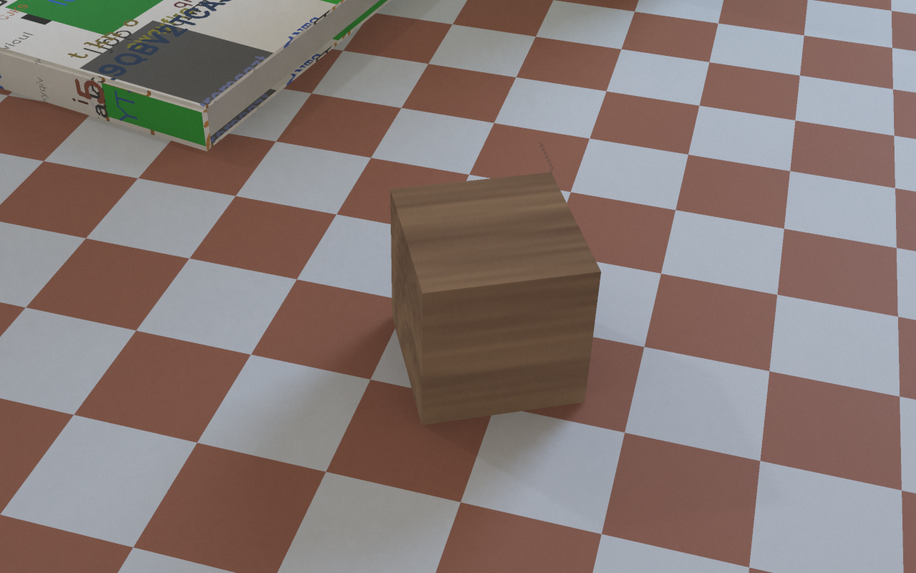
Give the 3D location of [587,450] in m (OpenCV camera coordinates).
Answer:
(0.023, 0.030, 0.215)

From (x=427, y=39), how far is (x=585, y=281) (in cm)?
15.0

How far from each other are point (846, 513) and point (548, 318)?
61mm

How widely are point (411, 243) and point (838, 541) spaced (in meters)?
0.088

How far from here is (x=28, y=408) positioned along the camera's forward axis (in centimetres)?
22.0

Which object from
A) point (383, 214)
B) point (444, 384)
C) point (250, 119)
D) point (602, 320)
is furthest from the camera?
point (250, 119)

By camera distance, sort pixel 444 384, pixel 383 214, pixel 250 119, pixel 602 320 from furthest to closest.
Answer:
pixel 250 119, pixel 383 214, pixel 602 320, pixel 444 384

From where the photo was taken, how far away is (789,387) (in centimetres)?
22.9

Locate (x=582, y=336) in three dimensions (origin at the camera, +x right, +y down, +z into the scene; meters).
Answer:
(0.022, 0.009, 0.214)

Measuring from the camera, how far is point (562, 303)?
20.8 cm

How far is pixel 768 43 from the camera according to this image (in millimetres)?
339

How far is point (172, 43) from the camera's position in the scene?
0.306 metres

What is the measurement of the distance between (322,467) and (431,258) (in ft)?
0.136

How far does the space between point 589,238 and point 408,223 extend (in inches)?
2.48

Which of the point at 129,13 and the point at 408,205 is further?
the point at 129,13

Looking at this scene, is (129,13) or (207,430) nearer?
(207,430)

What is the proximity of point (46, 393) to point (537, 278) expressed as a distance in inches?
3.74

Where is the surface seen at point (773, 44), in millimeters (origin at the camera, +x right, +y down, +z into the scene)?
(89, -68, 339)

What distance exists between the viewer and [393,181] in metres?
0.280

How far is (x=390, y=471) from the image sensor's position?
210mm

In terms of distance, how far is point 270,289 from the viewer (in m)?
0.248

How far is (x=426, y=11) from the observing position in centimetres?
35.0

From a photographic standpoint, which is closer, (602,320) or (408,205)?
(408,205)
